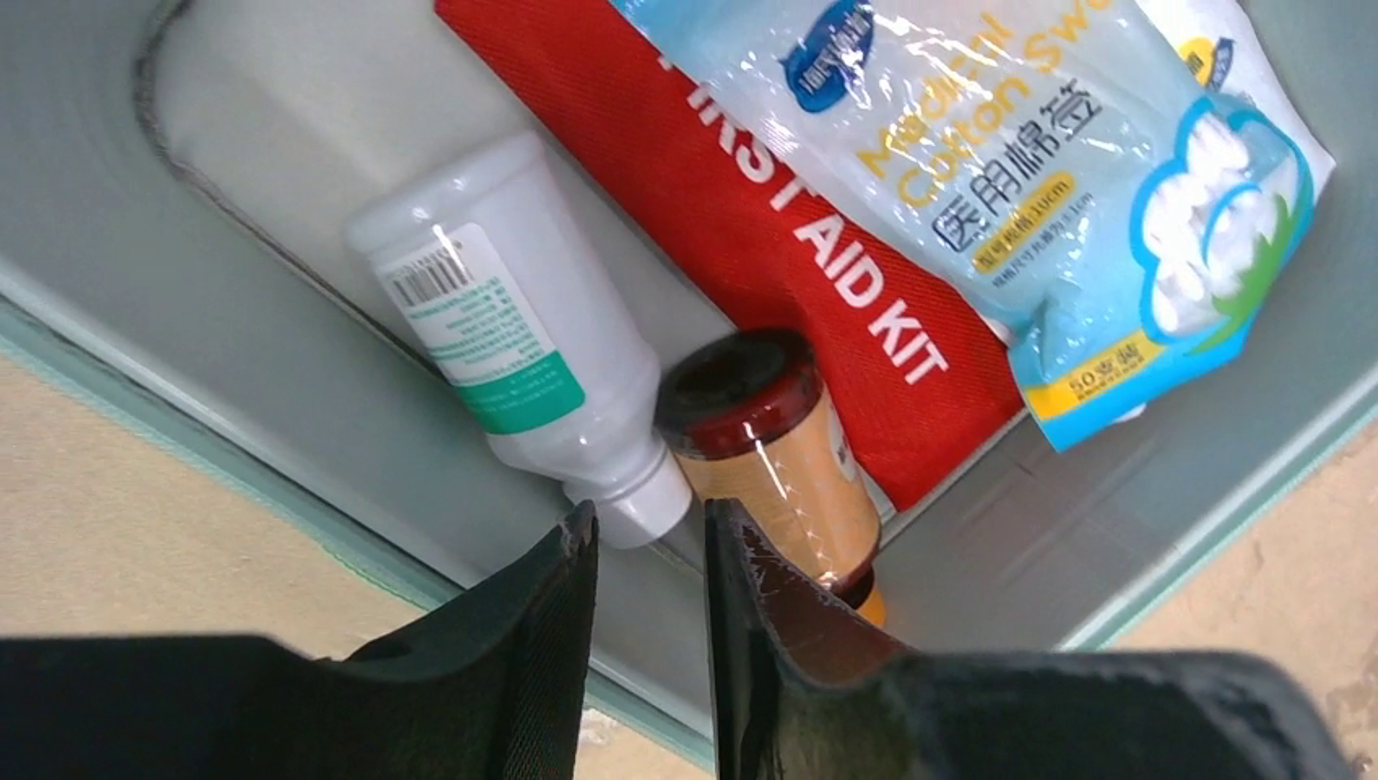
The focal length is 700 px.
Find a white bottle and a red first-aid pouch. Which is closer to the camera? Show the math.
White bottle: at (520, 350), depth ≈ 14.4 cm
Red first-aid pouch: at (764, 228), depth ≈ 17.4 cm
Depths: 14.4 < 17.4
Closer to the camera: white bottle
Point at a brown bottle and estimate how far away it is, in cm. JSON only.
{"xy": [772, 439], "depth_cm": 16.9}
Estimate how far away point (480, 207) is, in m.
0.134
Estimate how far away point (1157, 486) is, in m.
0.185
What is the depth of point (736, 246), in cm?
17.5
